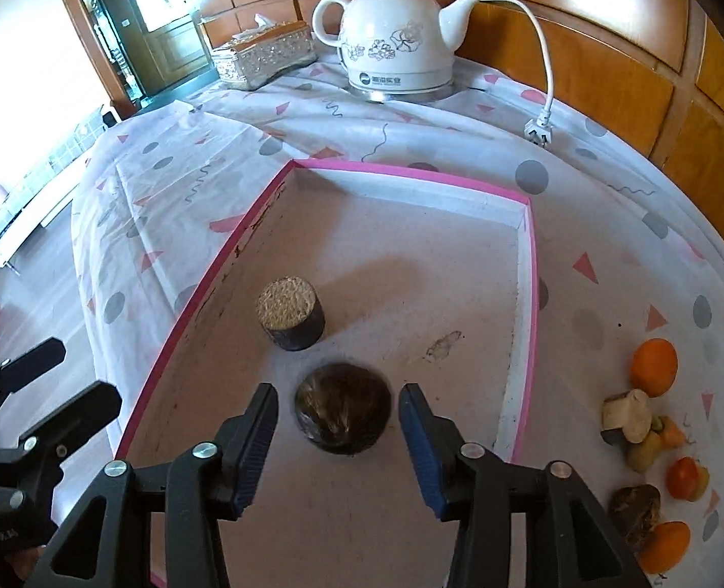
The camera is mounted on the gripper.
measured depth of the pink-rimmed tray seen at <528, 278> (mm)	163
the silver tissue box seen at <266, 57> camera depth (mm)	423
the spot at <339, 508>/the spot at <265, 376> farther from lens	spot at <265, 376>
